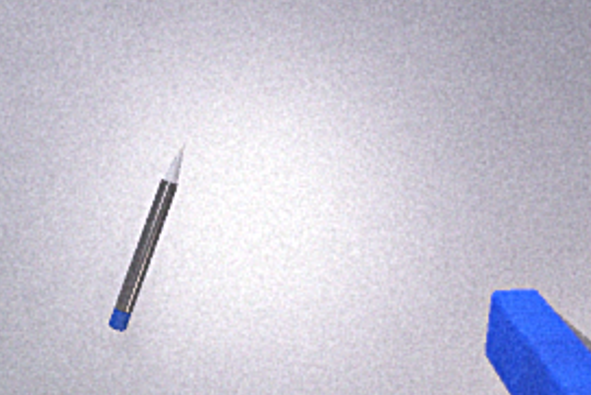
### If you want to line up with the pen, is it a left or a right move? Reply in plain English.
I'd say left.

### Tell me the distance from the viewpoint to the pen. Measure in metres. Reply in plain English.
Looks like 0.334 m.

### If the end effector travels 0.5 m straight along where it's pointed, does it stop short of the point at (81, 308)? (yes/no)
No.

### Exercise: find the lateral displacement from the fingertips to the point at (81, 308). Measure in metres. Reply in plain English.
Probably 0.066 m to the left.

